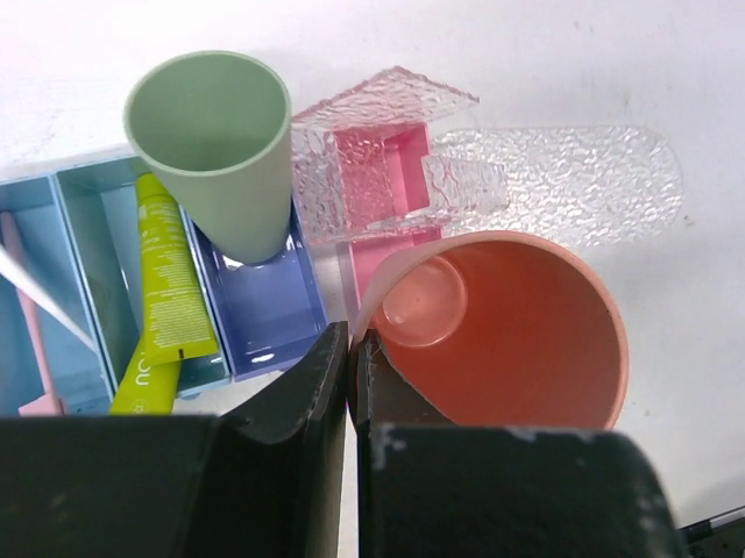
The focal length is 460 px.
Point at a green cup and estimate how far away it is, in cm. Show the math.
Pixel: (207, 113)
Opposite edges: (164, 63), (289, 212)
Span in the image = √((289 - 164)² + (212 - 63)²) = 194 px
Physical span ≈ 11.6 cm
Distance from the camera = focal length × physical span / span in the image = 460 × 11.6 / 194 = 27.5 cm
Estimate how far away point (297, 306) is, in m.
0.40
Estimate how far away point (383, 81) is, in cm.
24.9
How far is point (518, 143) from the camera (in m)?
0.44
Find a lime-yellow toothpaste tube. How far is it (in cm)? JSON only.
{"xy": [177, 331], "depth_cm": 30.4}
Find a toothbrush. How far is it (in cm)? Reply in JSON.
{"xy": [48, 403], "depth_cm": 28.6}
